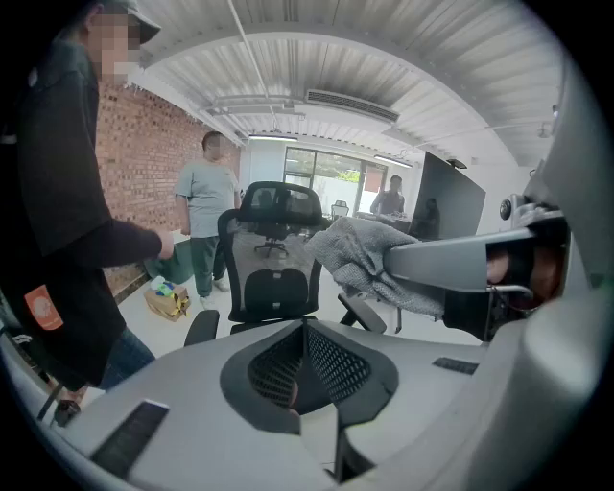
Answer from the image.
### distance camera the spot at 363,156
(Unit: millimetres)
3538 mm

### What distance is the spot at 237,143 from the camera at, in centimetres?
298.7 cm

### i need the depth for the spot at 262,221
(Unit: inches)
20.8 in

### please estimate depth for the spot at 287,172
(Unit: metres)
3.716 m

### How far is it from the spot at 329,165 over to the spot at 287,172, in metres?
1.177 m

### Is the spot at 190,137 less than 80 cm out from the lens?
no

